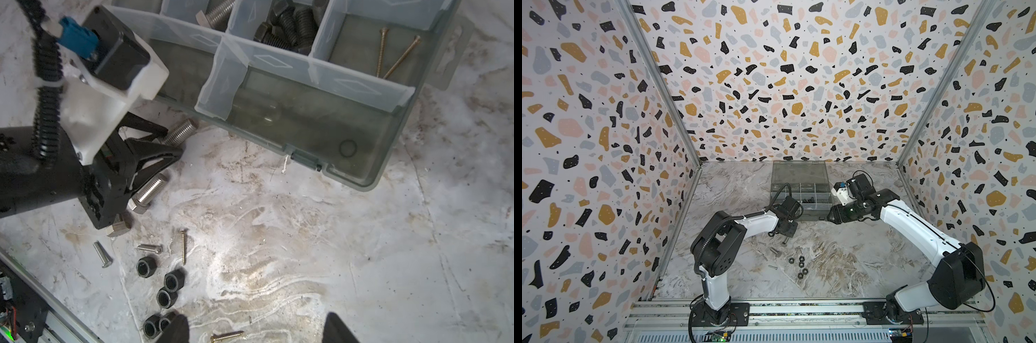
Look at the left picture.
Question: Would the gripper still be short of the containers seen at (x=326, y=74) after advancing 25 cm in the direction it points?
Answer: no

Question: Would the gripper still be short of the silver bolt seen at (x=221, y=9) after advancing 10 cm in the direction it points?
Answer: yes

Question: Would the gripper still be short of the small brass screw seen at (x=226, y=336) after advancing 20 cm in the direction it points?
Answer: no

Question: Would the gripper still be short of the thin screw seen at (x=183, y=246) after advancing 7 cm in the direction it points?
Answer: yes

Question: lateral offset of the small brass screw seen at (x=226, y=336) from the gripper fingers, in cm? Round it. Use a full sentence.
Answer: In the left-right direction, the small brass screw seen at (x=226, y=336) is displaced from the claw by 3 cm left.

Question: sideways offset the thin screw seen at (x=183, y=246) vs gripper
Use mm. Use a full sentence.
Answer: Measured left/right from the fingertips, the thin screw seen at (x=183, y=246) sits 82 mm left.

